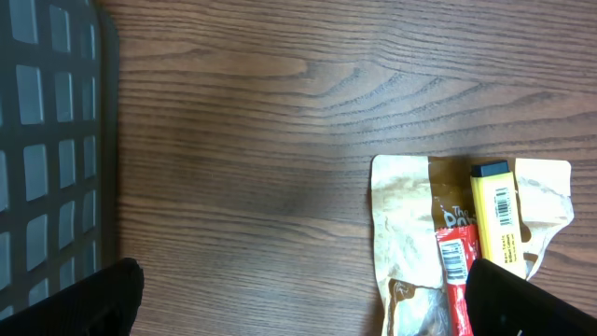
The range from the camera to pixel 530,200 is 9 in.
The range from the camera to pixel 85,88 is 7 in.
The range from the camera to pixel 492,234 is 8 in.
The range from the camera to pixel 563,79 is 9 in.
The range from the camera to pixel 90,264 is 8 in.
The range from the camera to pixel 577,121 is 9 in.
